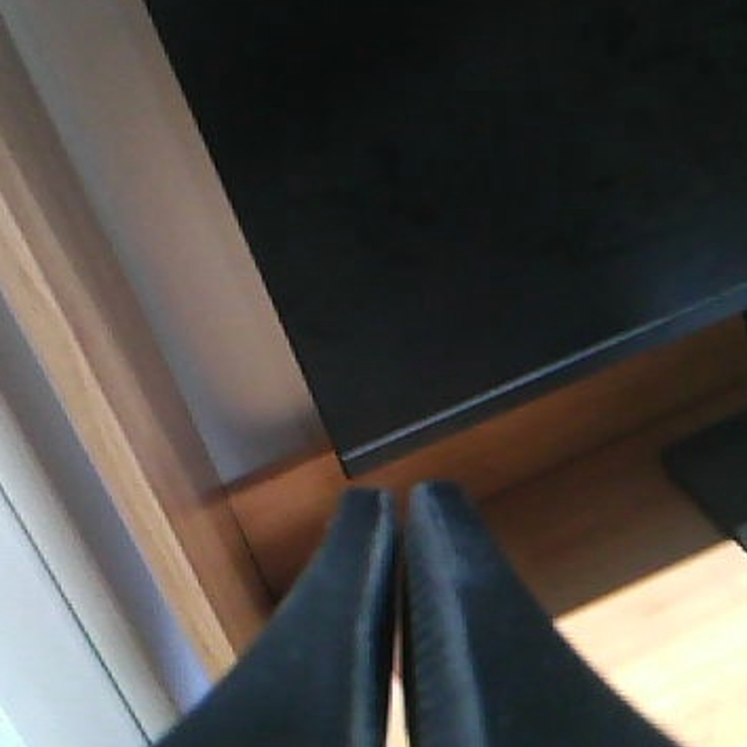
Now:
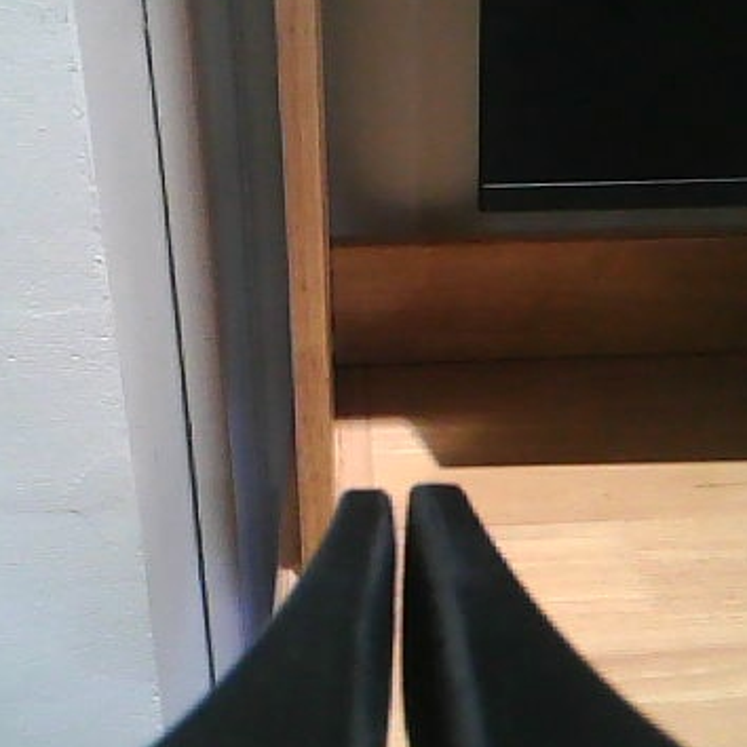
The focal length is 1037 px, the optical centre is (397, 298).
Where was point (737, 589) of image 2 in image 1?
[715, 728]
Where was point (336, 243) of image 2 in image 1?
[231, 489]
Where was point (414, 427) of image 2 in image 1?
hidden
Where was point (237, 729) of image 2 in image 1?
on the gripper
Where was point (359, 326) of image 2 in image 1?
[285, 550]
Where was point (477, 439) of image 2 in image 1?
hidden
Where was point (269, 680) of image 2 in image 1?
on the gripper
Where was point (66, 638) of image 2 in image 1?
out of view
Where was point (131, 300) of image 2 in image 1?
[55, 717]
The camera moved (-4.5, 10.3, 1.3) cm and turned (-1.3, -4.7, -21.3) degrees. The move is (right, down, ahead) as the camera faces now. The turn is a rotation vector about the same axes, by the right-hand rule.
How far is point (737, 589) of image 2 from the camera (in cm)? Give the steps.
Same point in image 1: (715, 728)
Lens distortion: small
Corrected for the turn = (715, 728) rotated by (1.3, 4.7, 21.3) degrees = (627, 813)
Shift in y = 813 - 589 = 224 px
Pixels from centre = 813 - 298 = 515 px
Depth = (focal length * move down - pixels from centre * move ahead) / shift = (1037 * 10.3 - 515 * 1.3) / 224 = (10681.1 - 669.5) / 224 = 10011.6 / 224 = 44.7 cm
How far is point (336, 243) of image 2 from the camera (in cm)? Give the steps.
Same point in image 1: (231, 489)
Lens distortion: small
Corrected for the turn = (231, 489) rotated by (1.3, 4.7, 21.3) degrees = (263, 407)
Shift in y = 407 - 243 = 164 px
Pixels from centre = 407 - 298 = 109 px
Depth = (focal length * move down - pixels from centre * move ahead) / shift = (1037 * 10.3 - 109 * 1.3) / 164 = (10681.1 - 141.7) / 164 = 10539.4 / 164 = 64.3 cm
